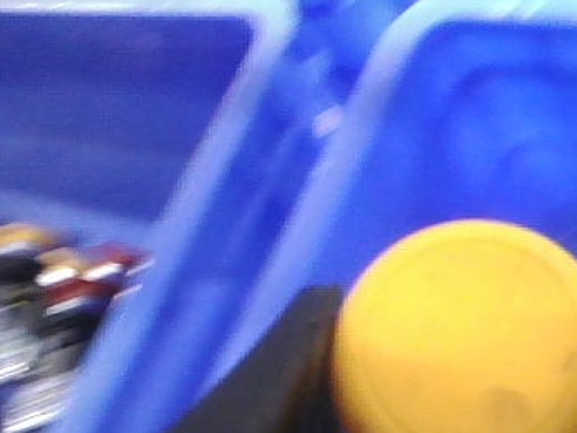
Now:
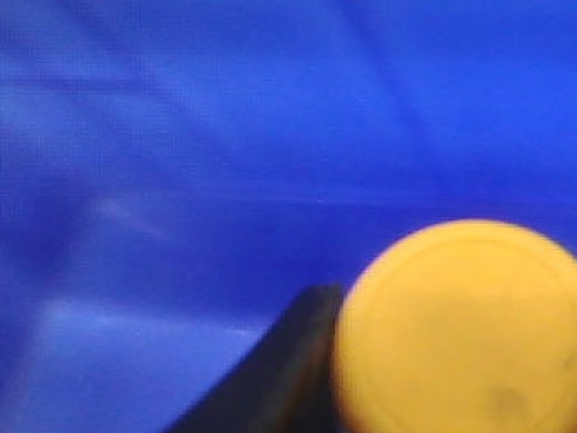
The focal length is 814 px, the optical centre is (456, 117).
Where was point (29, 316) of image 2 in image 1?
hidden
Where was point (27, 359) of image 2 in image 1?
hidden
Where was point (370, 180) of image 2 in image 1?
out of view
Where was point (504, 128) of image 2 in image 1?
out of view
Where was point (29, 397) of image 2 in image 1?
hidden
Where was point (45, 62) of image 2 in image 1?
out of view
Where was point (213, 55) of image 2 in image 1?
out of view
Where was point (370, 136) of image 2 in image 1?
out of view
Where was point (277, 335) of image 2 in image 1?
on the gripper
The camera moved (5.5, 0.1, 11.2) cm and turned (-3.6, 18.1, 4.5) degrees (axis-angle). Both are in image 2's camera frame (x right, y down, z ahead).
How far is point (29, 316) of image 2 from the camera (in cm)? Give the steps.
Match in image 1: hidden, so can't triangulate
Depth by eye ≈ 26.5 cm
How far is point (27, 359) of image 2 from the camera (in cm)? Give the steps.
Match in image 1: hidden, so can't triangulate
Depth by eye ≈ 26.2 cm
